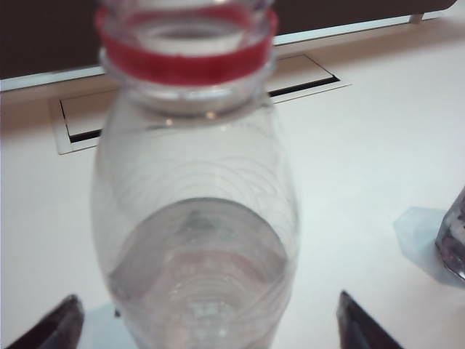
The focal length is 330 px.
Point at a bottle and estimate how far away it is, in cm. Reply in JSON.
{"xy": [196, 214], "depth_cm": 29.9}
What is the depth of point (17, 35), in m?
0.384
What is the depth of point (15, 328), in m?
0.223
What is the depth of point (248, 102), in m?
0.441
